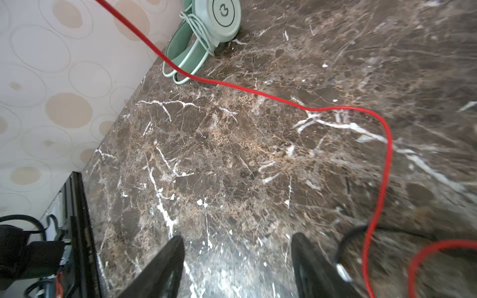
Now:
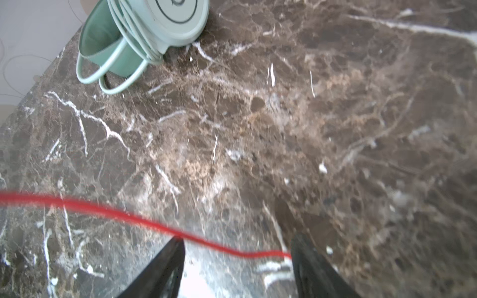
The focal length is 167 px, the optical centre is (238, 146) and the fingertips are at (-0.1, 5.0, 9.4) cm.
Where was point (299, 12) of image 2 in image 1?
[298, 1]
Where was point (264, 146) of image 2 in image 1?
[287, 70]
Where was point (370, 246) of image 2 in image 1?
[359, 88]
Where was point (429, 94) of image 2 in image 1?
[382, 7]
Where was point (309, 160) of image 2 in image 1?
[316, 65]
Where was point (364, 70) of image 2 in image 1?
[342, 12]
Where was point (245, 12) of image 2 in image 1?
[264, 12]
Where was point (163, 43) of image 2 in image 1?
[217, 40]
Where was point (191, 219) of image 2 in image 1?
[246, 122]
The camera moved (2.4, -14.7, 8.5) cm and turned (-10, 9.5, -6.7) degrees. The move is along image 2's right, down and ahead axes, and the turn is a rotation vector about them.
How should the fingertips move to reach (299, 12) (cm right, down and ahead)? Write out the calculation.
In image 1: (298, 1)
Lens distortion: small, but non-square pixels can throw off triangulation
Estimated depth ≈ 19.2 cm
Right of the camera ≈ 7.0 cm
Down from the camera ≈ -14.4 cm
From the fingertips = (right, down, depth) - fingertips = (7.0, -14.4, 19.2) - (-0.1, 5.0, 9.4) = (7.1, -19.4, 9.8) cm
Would the fingertips close on that exact spot? no
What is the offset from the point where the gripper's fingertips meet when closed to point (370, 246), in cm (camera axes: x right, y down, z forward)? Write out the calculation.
In image 1: (359, 88)
Lens distortion: small
Corrected for the turn = (359, 88) rotated by (10, -9.5, 6.7) degrees = (334, 74)
Parallax in y = 74 - 246 = -172 px
Pixels from centre = 74 - 146 = -72 px
Depth = (focal length × move down - pixels from centre × move ahead) / parallax = (167 × (-14.7) - (-72) × 8.5) / (-172) = (-2454.9 - (-612)) / (-172) = -1842.9 / (-172) = 10.7 cm
Right of the camera ≈ 8.5 cm
Down from the camera ≈ 6.0 cm
From the fingertips = (right, down, depth) - fingertips = (8.5, 6.0, 10.7) - (-0.1, 5.0, 9.4) = (8.6, 1.0, 1.3) cm
Would the fingertips close on that exact spot? no
